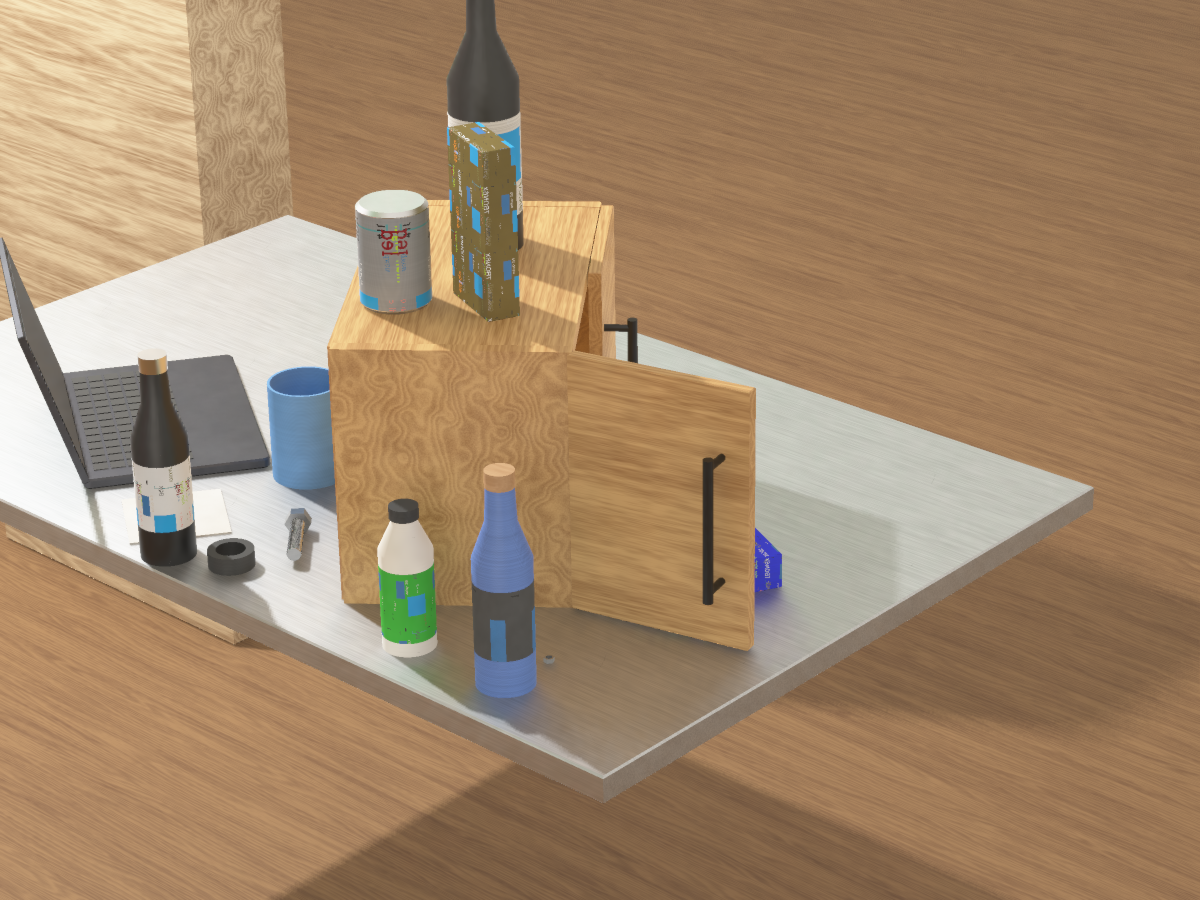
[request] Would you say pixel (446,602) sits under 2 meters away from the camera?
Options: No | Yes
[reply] No
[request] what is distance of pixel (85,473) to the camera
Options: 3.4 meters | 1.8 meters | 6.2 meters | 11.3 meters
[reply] 3.4 meters
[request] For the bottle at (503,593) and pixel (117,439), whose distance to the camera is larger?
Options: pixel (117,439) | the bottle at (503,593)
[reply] pixel (117,439)
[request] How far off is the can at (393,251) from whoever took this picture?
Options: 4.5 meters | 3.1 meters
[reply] 3.1 meters
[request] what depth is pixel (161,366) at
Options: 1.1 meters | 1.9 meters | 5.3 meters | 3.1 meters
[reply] 3.1 meters
